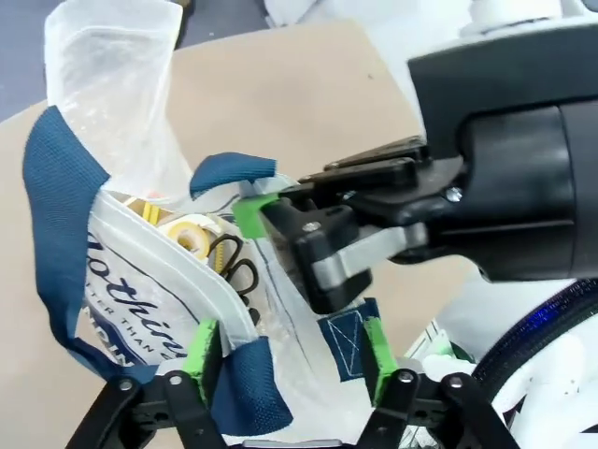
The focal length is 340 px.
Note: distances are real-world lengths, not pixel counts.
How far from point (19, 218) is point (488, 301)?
1252 millimetres

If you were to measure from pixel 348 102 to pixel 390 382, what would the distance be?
21.13 inches

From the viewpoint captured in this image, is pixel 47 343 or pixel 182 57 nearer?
pixel 47 343

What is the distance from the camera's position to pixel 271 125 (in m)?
0.474

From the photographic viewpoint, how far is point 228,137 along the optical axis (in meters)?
0.438

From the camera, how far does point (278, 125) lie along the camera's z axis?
48.0 cm

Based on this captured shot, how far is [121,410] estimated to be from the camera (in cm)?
8.2

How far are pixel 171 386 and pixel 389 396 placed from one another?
0.069 m

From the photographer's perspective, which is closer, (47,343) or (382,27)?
(47,343)

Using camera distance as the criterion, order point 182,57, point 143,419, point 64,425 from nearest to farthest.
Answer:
point 143,419, point 64,425, point 182,57

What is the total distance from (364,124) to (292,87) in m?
0.148

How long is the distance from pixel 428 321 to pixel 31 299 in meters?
0.622

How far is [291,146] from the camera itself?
0.486 meters

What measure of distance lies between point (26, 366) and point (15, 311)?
0.062m

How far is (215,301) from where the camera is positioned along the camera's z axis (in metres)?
0.145

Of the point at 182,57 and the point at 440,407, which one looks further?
the point at 182,57

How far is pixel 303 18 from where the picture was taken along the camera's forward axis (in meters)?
1.392

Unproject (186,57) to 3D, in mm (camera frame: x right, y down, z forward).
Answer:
(-159, -242, 419)

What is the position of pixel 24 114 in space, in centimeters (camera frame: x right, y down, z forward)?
(-33.5, -14.0, 30.0)

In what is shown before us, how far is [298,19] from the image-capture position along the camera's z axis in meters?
1.408

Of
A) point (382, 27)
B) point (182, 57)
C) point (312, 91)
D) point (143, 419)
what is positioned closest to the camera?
point (143, 419)

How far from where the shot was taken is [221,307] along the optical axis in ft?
0.478

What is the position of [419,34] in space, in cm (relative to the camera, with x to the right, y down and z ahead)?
(36.4, -59.0, 86.4)
